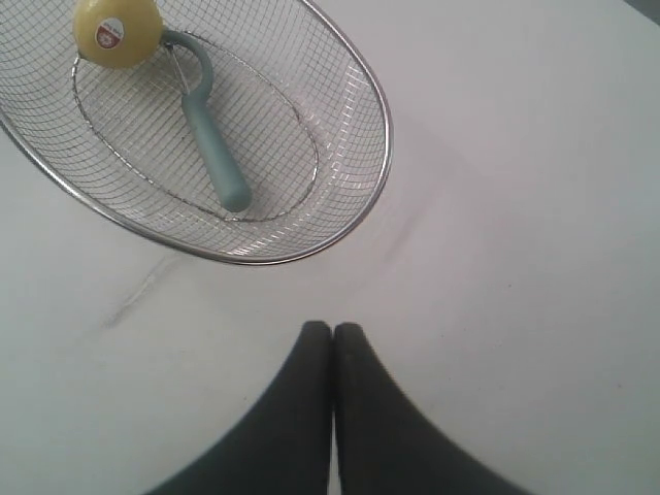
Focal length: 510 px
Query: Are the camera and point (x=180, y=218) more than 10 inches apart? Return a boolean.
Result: True
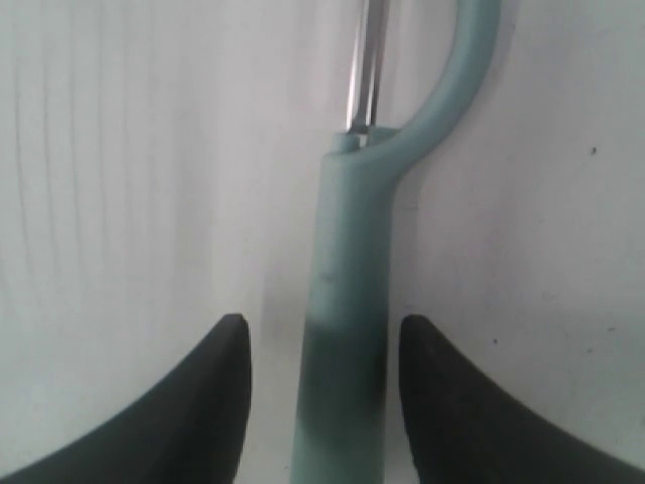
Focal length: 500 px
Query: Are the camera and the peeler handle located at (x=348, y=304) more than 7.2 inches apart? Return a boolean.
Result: False
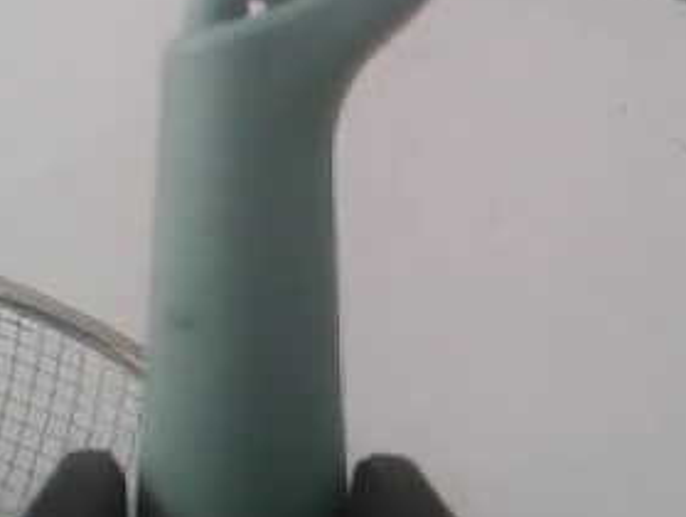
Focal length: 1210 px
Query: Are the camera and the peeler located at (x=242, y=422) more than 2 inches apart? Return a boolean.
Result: True
